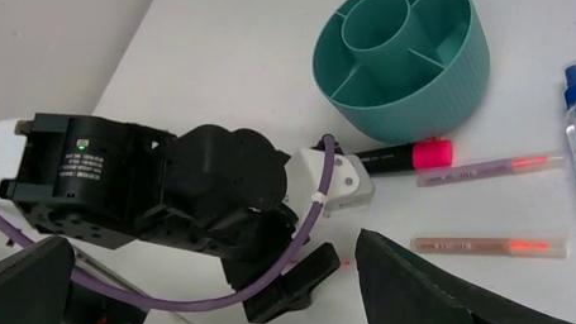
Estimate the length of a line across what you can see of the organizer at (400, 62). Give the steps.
Physical span ≈ 14.4 cm
Edge pixels: (321, 89), (482, 30)
Apparent span = √((482 - 321)² + (89 - 30)²) = 171 px
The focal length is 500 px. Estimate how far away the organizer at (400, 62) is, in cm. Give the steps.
Depth = focal length · physical span / apparent span = 500 · 14.4 / 171 = 42.1 cm
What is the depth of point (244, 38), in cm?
72.8
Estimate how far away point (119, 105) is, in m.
0.869
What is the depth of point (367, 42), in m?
0.458
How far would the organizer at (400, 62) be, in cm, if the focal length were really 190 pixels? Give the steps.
Depth = focal length · physical span / apparent span = 190 · 14.4 / 171 = 16.0 cm
